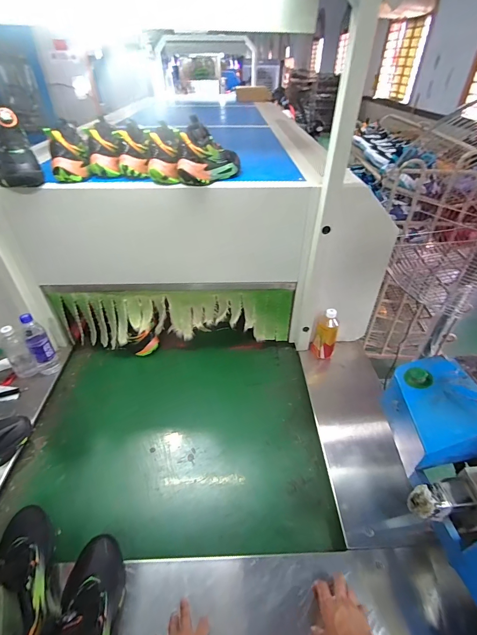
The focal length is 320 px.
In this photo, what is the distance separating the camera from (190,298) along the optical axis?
3.343 feet

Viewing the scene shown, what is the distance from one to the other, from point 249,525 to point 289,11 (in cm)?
111.1

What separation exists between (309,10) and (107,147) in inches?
20.91

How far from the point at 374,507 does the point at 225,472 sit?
1.208 feet

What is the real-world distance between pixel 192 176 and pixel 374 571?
3.564ft

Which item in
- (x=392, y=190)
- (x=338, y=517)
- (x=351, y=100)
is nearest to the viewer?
(x=351, y=100)

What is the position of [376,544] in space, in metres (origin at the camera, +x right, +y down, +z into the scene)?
(0.296, 0.486, 0.681)

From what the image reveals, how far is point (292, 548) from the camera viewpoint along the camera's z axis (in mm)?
706

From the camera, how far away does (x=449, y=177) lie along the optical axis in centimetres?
128.8

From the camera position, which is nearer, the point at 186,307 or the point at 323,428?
the point at 323,428

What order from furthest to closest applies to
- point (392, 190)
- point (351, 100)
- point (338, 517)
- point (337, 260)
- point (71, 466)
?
point (392, 190) → point (337, 260) → point (71, 466) → point (338, 517) → point (351, 100)

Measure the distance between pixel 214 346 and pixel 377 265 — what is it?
61.2cm

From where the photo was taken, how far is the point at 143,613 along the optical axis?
0.583 metres

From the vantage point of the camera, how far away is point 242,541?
700mm

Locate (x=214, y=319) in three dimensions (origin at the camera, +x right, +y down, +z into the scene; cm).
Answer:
(-8.1, 0.8, 106.1)

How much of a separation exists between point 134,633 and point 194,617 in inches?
4.18

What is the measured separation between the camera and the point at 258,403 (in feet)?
3.258

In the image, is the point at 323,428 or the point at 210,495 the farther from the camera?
the point at 323,428

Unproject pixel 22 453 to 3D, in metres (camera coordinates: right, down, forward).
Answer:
(-0.552, 0.348, 0.813)

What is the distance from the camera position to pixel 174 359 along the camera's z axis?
3.642 ft

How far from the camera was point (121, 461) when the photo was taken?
834mm

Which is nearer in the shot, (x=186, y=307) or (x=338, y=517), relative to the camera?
(x=338, y=517)

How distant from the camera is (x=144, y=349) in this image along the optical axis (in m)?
1.092
